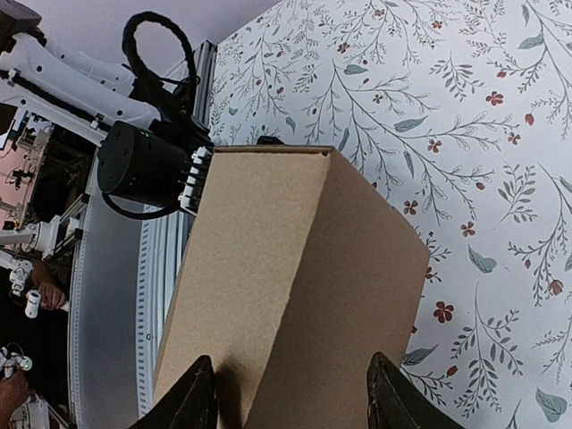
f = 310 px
### Should the TCP slide left or right to align with the sheet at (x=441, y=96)?
right

### how far should the hand go to the side and up or down to be in front of the cardboard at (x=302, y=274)
Roughly is fine.
right: 0.00 m, up: 0.03 m

### Work out how far the sheet is from the camera's viewpoint. Roughly is fine.
roughly 0.26 m

### At what distance from the camera does the cardboard appear? Roughly is fine.
roughly 0.10 m

